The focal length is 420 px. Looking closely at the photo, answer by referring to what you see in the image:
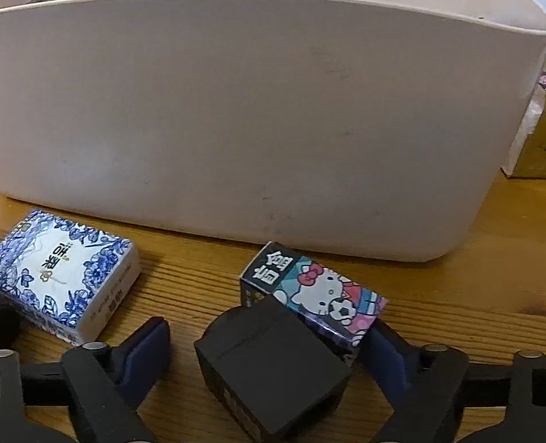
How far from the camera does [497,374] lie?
0.082m

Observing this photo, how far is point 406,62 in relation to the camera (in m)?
0.110

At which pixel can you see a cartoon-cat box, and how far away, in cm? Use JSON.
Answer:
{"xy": [318, 292], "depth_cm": 15.0}

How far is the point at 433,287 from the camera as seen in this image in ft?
0.602

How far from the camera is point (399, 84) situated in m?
0.116

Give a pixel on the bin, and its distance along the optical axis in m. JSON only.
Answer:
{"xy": [213, 114], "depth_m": 0.136}

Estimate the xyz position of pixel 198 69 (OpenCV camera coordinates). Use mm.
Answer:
(-22, -46, 122)

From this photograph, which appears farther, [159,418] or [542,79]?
[542,79]

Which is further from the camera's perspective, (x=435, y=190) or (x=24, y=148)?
(x=24, y=148)

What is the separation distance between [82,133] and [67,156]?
0.020 metres

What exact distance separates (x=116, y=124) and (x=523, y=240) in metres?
0.208

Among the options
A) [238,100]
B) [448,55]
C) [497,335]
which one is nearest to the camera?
[448,55]

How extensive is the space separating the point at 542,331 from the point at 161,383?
16.8cm

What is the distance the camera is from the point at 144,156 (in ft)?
0.519

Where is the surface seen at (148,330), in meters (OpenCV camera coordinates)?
(-0.037, 0.033, 0.122)

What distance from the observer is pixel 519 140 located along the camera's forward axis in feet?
0.740

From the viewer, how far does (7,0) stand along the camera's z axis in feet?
0.699

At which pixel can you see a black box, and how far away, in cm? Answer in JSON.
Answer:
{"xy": [271, 377], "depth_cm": 11.0}

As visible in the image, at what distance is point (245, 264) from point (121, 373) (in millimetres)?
99

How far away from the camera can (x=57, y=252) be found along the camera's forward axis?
0.164 metres
